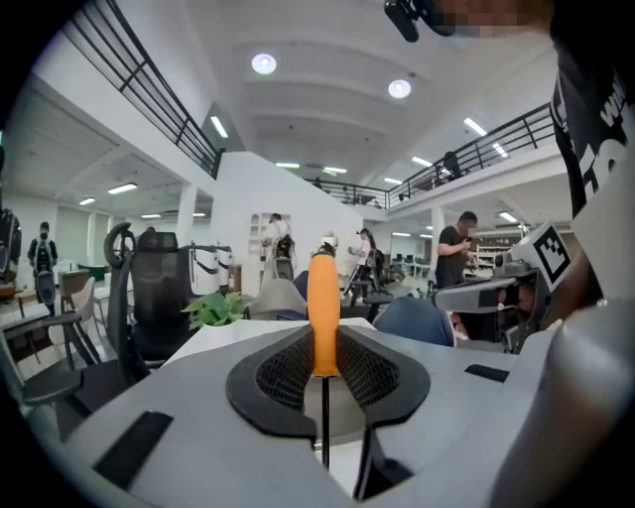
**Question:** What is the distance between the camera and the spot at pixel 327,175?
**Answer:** ~6.88 m

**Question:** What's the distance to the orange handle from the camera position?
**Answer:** ~0.10 m

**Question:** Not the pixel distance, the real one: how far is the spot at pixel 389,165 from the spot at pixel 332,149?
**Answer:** ~2.57 m

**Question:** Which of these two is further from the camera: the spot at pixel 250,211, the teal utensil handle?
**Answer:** no teal utensil handle visible

